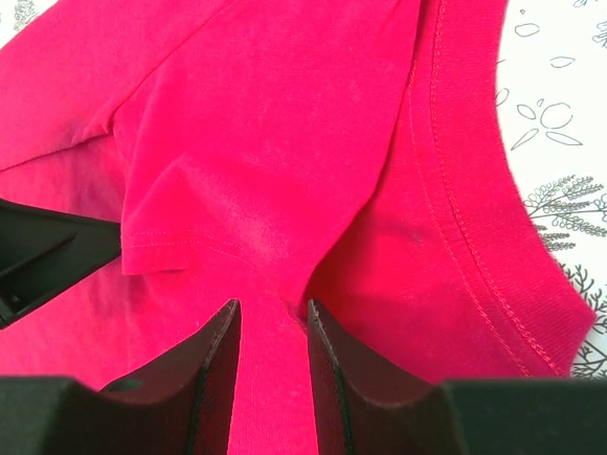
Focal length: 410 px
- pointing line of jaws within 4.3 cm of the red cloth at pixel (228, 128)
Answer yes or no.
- yes
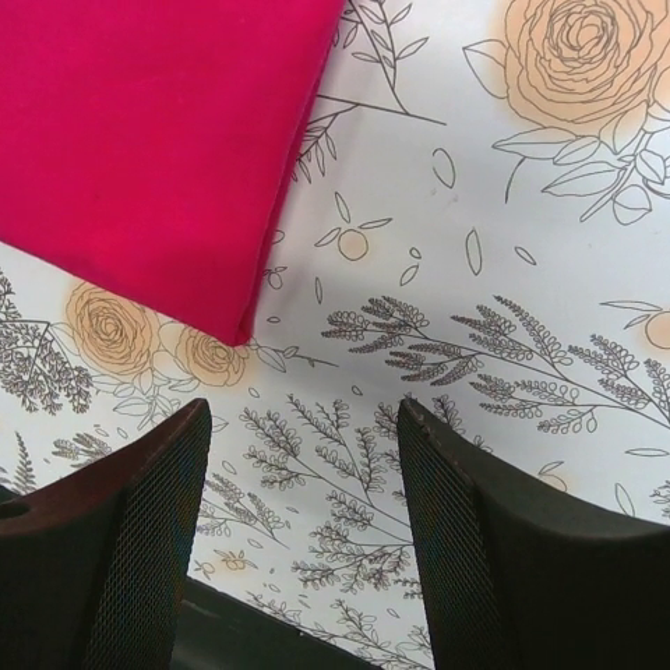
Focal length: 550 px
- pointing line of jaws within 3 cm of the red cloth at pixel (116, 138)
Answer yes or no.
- no
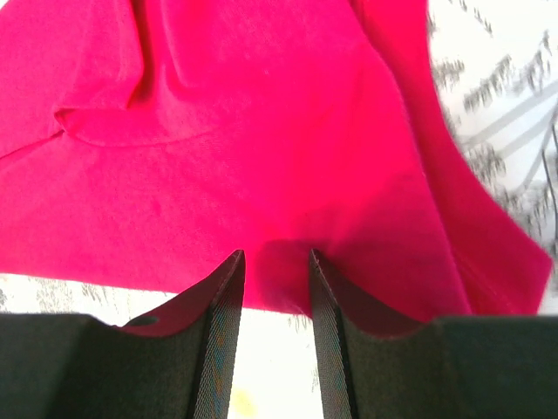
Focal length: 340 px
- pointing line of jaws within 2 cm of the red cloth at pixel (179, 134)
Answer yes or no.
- no
